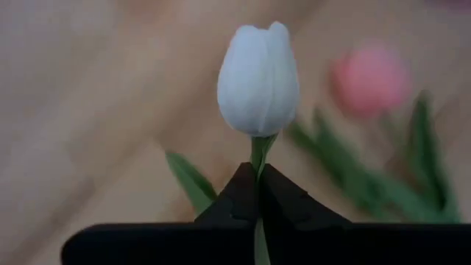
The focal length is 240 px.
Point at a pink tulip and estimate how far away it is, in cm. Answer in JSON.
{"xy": [370, 76], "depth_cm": 17.0}
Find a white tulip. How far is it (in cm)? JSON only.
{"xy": [257, 83], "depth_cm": 8.9}
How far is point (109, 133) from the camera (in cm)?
17.9
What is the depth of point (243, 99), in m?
0.09
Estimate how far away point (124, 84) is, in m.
0.18
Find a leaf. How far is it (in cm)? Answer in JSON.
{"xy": [196, 186], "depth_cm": 16.4}
